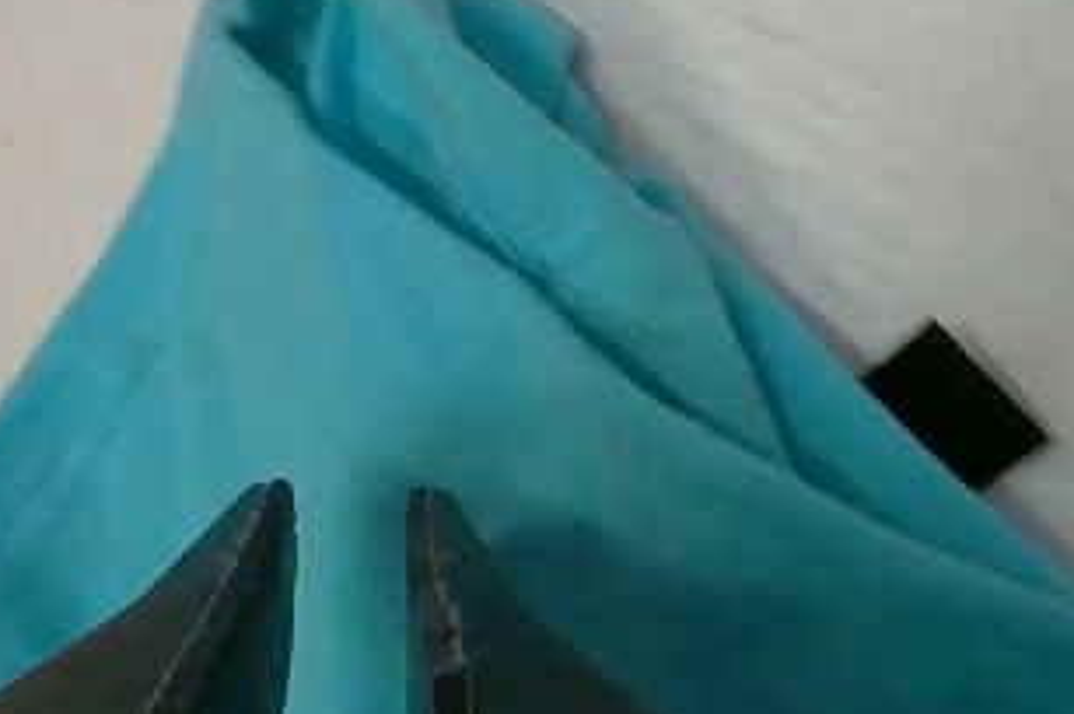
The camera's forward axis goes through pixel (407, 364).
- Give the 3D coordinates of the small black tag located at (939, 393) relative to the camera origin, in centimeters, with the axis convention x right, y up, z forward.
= [5.3, -0.3, 13.6]
